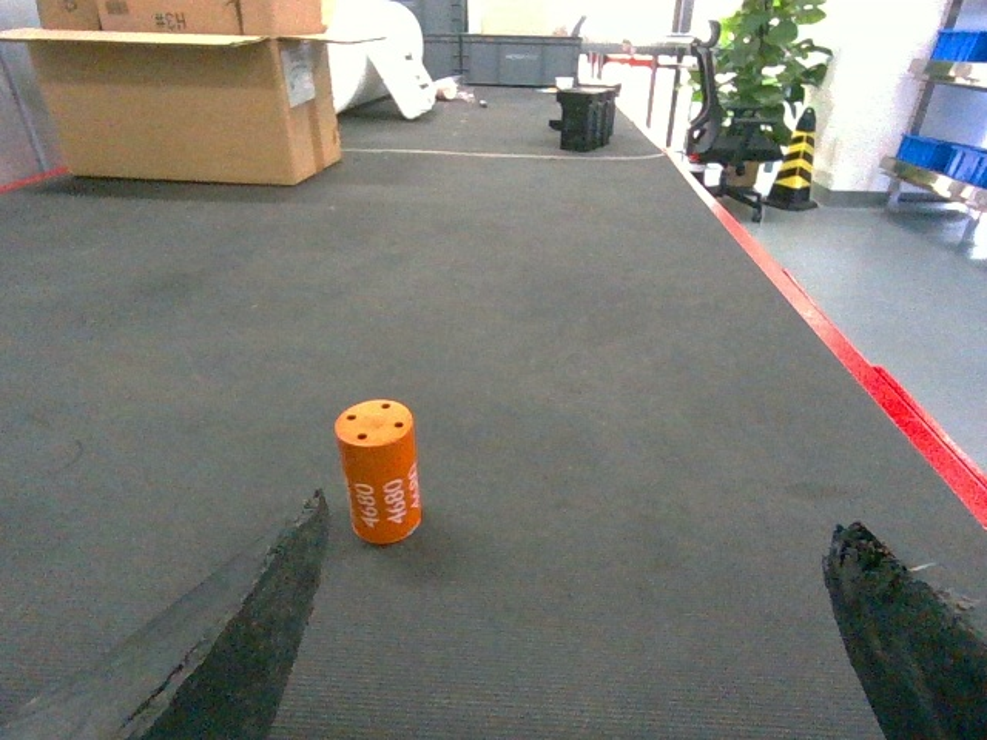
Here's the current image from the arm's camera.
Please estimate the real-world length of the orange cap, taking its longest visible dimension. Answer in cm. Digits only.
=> 9.0
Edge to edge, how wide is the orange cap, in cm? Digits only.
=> 4.2
